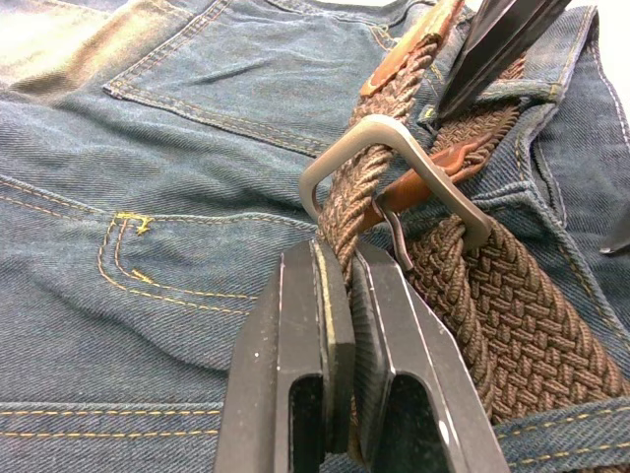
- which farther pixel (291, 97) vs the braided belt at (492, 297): pixel (291, 97)
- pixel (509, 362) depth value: 0.091 metres
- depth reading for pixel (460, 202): 0.095 metres
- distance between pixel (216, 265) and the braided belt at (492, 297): 0.088 metres
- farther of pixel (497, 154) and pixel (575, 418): pixel (497, 154)
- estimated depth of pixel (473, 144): 0.126 metres
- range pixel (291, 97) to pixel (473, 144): 0.139 metres
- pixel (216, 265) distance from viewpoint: 0.135 metres
